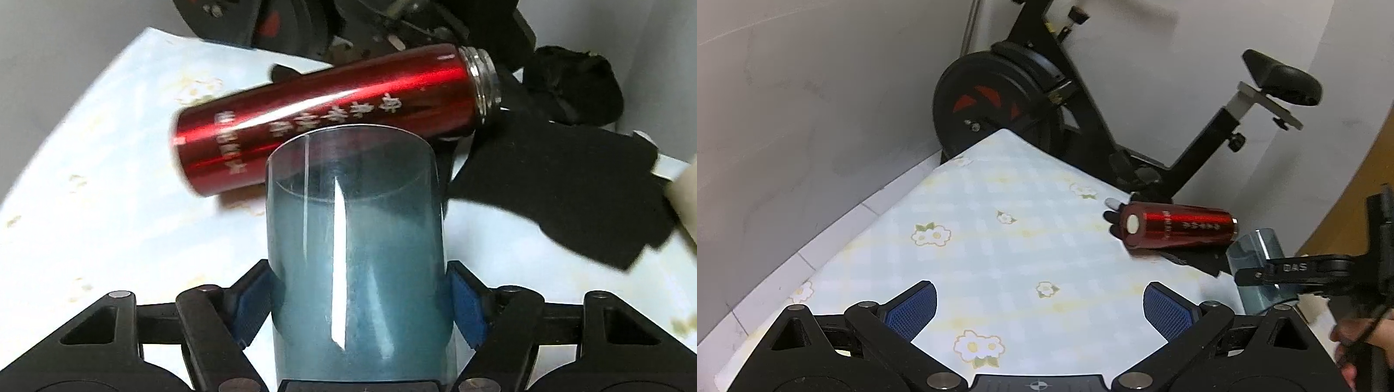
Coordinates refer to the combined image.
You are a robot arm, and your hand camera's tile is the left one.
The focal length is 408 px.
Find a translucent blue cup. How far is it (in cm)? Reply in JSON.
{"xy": [355, 246], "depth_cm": 11.3}
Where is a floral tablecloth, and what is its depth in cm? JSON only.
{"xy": [79, 218], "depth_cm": 29.3}
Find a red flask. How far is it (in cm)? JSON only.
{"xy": [325, 114], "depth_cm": 23.1}
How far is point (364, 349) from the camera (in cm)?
10.3
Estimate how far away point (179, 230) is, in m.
0.27
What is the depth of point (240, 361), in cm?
6.4
